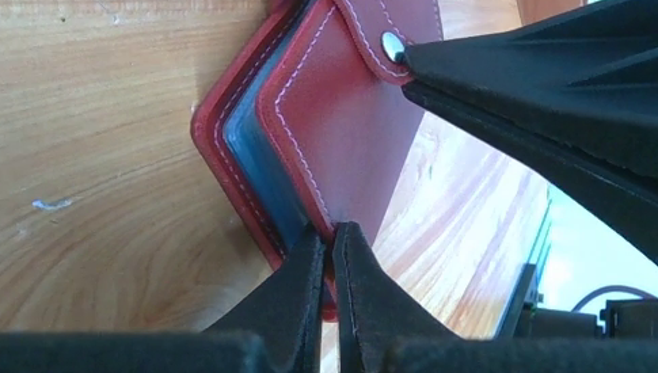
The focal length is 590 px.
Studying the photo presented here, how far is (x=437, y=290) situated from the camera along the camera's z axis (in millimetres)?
288

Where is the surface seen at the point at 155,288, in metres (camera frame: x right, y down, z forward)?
(-0.033, 0.019, 0.113)

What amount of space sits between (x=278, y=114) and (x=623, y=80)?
0.081 m

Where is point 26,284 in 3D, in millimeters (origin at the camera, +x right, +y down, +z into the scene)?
(-45, 14, 88)

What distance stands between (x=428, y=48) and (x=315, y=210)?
55mm

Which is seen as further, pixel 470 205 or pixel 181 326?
pixel 470 205

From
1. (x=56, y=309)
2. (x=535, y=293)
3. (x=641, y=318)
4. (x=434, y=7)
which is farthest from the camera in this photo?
(x=535, y=293)

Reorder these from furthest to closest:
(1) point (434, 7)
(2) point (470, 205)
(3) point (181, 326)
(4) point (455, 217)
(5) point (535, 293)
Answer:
(5) point (535, 293) > (2) point (470, 205) > (4) point (455, 217) > (1) point (434, 7) > (3) point (181, 326)

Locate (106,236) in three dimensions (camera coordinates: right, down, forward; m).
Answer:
(-0.038, 0.008, 0.100)

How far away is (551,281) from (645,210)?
0.726 metres

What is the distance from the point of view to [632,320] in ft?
1.455

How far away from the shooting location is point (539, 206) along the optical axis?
25.36 inches

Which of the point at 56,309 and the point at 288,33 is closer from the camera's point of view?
the point at 56,309

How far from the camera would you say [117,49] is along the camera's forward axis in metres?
0.099

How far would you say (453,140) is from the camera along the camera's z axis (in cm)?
30.0

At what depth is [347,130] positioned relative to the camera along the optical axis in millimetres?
143

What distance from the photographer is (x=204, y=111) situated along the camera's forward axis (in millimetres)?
118

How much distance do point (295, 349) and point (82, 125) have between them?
50 mm

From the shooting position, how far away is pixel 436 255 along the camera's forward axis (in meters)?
0.284

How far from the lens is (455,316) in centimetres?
32.4

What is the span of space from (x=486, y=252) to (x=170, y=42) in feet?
1.040

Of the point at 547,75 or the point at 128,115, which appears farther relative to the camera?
the point at 547,75
